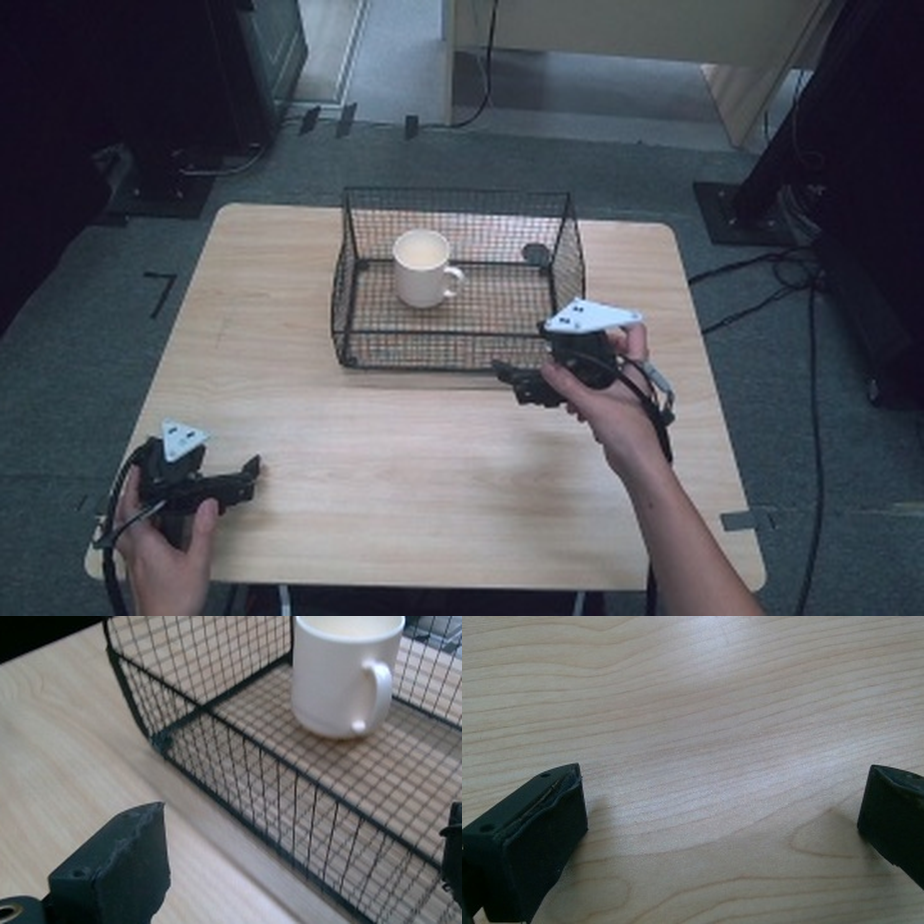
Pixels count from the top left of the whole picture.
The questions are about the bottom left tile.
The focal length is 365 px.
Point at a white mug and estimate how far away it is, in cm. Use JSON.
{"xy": [343, 668], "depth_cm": 25.8}
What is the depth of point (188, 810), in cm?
29.2
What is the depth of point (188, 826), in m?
0.28
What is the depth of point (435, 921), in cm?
22.8
